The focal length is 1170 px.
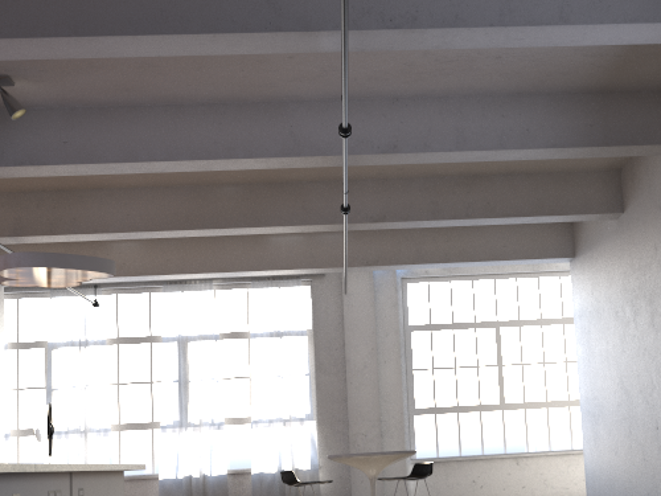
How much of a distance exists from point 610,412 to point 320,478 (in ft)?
18.2

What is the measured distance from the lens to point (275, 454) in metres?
17.9

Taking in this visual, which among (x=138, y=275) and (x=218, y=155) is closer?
(x=218, y=155)

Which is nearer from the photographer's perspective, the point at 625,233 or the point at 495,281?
the point at 625,233

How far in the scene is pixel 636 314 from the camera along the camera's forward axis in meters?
12.5

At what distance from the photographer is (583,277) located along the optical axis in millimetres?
15219

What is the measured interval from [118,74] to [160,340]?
31.2 ft

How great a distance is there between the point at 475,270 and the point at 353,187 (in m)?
6.10

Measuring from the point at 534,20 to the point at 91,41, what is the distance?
2.71 m

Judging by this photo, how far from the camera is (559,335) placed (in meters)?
18.6

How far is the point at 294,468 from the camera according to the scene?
702 inches

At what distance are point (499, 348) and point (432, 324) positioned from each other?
1.13 m

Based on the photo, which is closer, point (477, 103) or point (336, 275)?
point (477, 103)

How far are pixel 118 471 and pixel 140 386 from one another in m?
8.07

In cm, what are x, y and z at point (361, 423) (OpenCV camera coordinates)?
(48, 271, 1796)

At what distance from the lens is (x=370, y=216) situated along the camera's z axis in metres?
13.0

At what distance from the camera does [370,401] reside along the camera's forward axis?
18022mm

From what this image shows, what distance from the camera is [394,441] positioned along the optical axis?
1802 cm

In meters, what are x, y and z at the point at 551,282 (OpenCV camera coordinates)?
(3.59, 0.55, 18.73)

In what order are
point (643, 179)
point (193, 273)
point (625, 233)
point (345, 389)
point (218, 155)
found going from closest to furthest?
point (218, 155), point (643, 179), point (625, 233), point (193, 273), point (345, 389)

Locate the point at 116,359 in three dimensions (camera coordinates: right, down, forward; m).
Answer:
(-3.27, 1.72, 18.43)

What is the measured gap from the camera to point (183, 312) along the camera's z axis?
60.6 ft

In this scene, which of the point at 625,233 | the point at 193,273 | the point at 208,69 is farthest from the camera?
the point at 193,273
